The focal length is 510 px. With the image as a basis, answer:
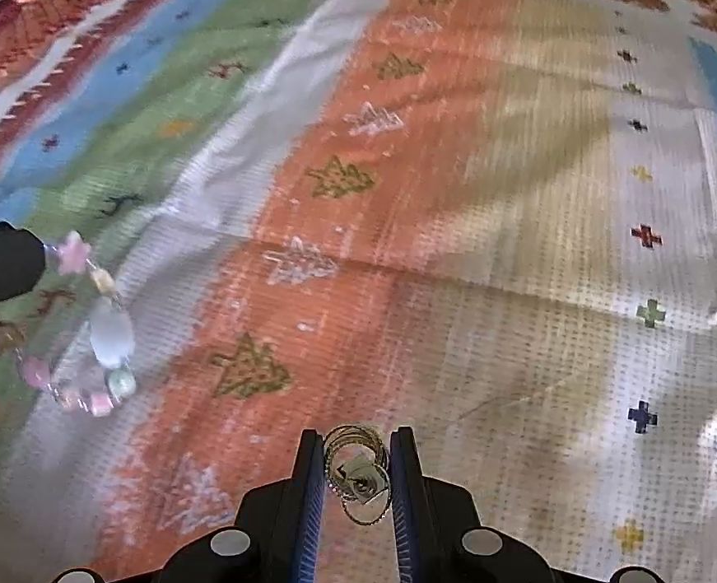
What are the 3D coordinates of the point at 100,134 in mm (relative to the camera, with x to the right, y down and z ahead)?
(-209, -131, 362)

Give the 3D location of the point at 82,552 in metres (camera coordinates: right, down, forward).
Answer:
(-0.128, 0.117, 0.185)

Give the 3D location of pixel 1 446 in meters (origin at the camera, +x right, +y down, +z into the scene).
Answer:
(-0.193, 0.079, 0.213)

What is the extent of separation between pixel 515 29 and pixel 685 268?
0.277 m

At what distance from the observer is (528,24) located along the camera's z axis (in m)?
0.407

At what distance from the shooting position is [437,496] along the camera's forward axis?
0.299 ft

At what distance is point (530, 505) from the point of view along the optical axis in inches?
7.48

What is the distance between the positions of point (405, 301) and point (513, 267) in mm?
61

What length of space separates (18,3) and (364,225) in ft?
2.585

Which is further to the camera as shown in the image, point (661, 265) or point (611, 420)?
point (661, 265)

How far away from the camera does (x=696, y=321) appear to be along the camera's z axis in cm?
22.5

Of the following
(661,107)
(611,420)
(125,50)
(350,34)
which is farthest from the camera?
(125,50)

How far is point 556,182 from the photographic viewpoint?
0.948 feet

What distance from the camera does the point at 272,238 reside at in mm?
283

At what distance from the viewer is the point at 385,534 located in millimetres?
190

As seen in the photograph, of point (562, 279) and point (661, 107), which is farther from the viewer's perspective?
point (661, 107)

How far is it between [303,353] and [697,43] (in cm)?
51.7

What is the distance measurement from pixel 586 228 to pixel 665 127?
145 millimetres

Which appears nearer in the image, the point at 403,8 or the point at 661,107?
the point at 661,107

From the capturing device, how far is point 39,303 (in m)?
0.268

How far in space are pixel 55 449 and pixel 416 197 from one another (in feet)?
0.795

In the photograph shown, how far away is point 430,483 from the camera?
0.095 meters

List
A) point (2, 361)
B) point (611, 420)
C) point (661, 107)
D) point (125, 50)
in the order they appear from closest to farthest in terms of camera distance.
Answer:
point (611, 420), point (2, 361), point (661, 107), point (125, 50)
